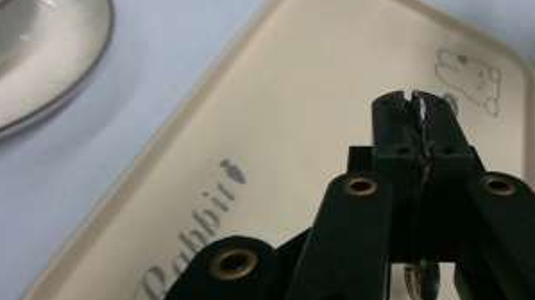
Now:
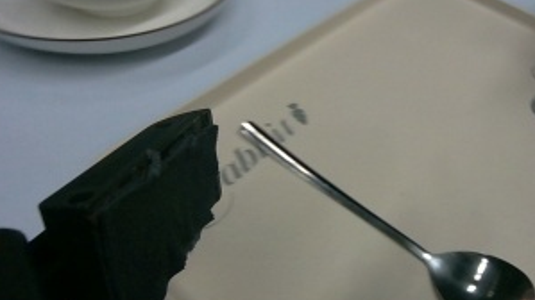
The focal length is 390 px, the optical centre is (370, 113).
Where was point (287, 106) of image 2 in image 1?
[218, 165]
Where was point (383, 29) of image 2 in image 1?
[293, 41]
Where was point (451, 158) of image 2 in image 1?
hidden
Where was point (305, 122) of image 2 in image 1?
[242, 180]
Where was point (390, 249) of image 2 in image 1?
hidden
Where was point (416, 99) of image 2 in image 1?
[342, 125]
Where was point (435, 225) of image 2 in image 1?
hidden
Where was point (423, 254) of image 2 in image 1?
hidden
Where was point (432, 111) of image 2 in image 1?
[359, 136]
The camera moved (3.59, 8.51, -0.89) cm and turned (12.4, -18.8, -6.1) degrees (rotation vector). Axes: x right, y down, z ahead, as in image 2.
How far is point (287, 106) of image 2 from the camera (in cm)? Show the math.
Same point in image 1: (218, 165)
Lens distortion: small
Without the rotation = (218, 165) rotated by (-12.4, 18.8, 6.1) degrees = (341, 239)
Disparity in y = 239 - 106 = 133 px
Pixels from centre = 239 - 113 = 126 px
Depth = (focal length × move down - pixels from centre × move ahead) / disparity = (390 × 8.51 - 126 × (-0.89)) / 133 = (3318.9 - (-112.14)) / 133 = 3431.04 / 133 = 25.8 cm
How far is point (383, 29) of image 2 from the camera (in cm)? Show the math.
Same point in image 1: (293, 41)
Lens distortion: small
Without the rotation = (293, 41) rotated by (-12.4, 18.8, 6.1) degrees = (426, 126)
Disparity in y = 126 - 29 = 97 px
Pixels from centre = 126 - 113 = 13 px
Depth = (focal length × move down - pixels from centre × move ahead) / disparity = (390 × 8.51 - 13 × (-0.89)) / 97 = (3318.9 - (-11.57)) / 97 = 3330.47 / 97 = 34.3 cm
